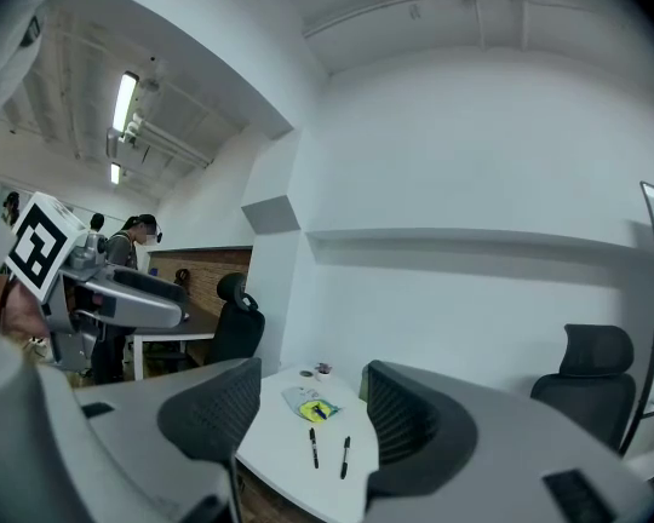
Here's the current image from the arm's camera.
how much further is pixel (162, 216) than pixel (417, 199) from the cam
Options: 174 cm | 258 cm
258 cm
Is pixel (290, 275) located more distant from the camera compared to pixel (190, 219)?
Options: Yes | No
No
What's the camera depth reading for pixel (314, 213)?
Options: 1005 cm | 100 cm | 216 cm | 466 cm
100 cm
